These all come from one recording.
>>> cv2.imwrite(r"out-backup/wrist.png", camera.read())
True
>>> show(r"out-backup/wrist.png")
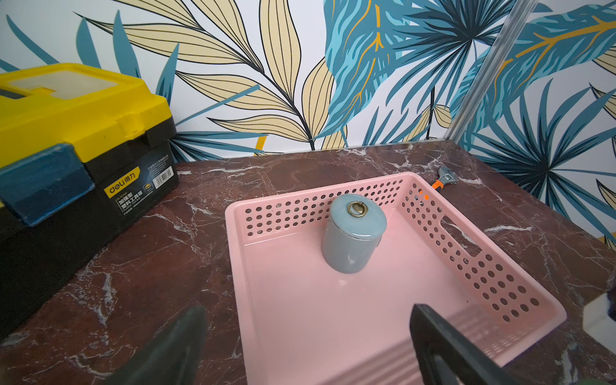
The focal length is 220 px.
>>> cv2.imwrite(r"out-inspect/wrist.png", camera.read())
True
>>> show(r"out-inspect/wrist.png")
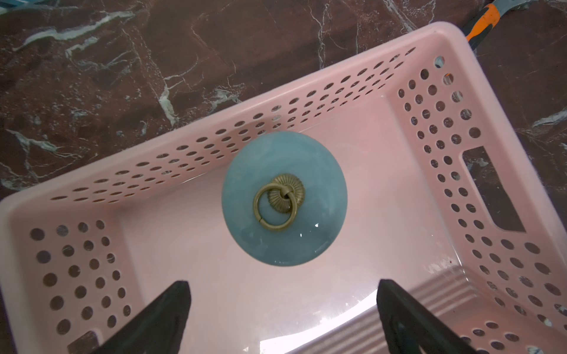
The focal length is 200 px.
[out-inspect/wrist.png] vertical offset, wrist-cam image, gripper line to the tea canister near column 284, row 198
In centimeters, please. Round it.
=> Up 3 cm
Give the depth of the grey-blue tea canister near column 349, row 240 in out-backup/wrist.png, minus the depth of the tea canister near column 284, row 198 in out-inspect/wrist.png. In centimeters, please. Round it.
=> 17 cm
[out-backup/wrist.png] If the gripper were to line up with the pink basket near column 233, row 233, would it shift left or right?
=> Left
